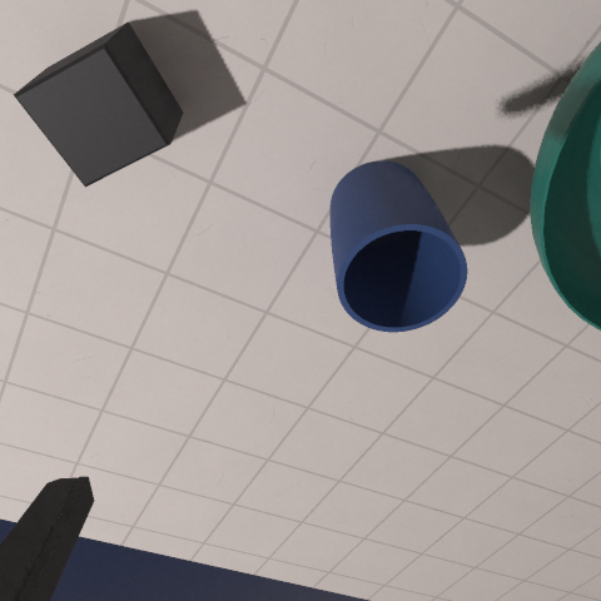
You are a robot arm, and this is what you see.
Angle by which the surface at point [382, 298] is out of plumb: 1 degree
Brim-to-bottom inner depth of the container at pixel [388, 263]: 6.3 cm
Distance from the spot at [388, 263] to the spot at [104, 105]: 14.2 cm
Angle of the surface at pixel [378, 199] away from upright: 1 degree
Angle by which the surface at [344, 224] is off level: 89 degrees
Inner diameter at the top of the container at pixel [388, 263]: 4.6 cm
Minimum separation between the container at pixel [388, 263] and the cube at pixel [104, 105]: 7.4 cm
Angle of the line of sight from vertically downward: 37 degrees
